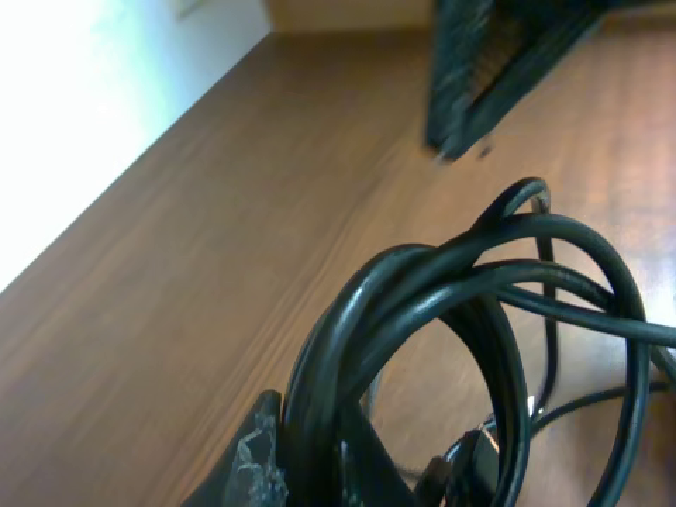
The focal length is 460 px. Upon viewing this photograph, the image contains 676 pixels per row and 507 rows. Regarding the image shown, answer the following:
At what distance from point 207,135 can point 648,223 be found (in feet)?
1.99

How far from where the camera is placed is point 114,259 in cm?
57.3

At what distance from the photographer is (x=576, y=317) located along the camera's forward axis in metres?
0.12

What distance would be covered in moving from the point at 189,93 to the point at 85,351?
516 millimetres

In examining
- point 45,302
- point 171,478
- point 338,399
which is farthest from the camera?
point 45,302

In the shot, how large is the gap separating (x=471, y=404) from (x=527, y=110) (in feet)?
1.36

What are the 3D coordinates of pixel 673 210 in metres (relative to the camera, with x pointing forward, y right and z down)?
(0.451, 0.322, -0.041)

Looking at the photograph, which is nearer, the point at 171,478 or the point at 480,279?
the point at 480,279

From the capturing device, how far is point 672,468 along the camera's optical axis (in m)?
0.31

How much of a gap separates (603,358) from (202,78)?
768mm

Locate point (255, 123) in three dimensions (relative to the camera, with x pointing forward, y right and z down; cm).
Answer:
(73.3, -13.4, -21.0)

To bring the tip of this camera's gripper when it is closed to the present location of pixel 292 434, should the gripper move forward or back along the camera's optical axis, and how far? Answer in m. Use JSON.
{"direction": "back", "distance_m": 0.017}

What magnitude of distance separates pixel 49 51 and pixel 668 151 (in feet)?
2.49

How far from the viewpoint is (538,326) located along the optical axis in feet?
1.30

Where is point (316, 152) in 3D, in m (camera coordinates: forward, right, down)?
(0.641, -0.031, -0.141)

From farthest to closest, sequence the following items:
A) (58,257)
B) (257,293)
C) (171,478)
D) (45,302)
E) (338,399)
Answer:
(58,257) > (45,302) > (257,293) > (171,478) > (338,399)

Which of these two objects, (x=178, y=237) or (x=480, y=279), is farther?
(x=178, y=237)

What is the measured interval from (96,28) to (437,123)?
26.22 inches

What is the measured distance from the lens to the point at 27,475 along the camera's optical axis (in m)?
0.40

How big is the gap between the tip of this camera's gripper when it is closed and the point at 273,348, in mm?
349

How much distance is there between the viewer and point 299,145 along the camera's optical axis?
2.167ft

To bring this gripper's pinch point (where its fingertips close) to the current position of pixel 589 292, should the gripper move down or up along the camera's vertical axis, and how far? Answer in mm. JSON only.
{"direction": "up", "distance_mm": 23}

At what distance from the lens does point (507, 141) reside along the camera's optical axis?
1.872 ft

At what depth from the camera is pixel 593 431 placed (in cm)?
33.3

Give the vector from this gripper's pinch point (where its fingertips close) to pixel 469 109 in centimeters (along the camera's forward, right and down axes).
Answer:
(7.3, 5.3, -8.6)

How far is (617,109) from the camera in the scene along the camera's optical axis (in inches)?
22.35

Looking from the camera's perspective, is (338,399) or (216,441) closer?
(338,399)
